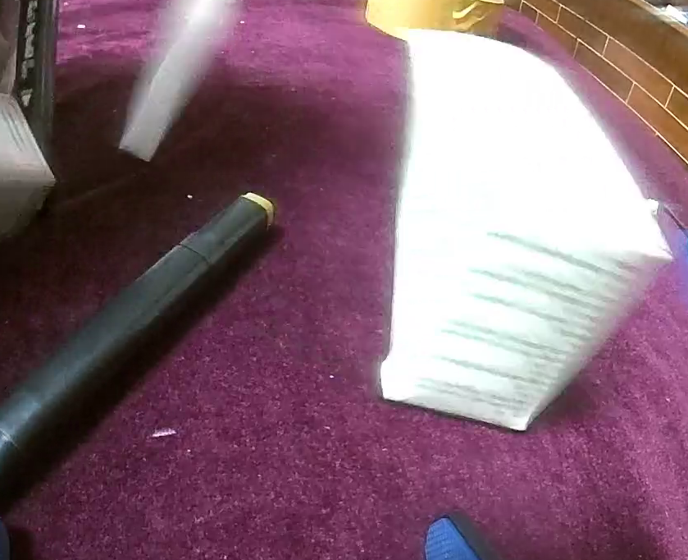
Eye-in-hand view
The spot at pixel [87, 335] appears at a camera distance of 117 mm.
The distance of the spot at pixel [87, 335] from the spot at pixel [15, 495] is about 46 mm.
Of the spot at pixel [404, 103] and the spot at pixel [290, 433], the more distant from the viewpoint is the spot at pixel [404, 103].
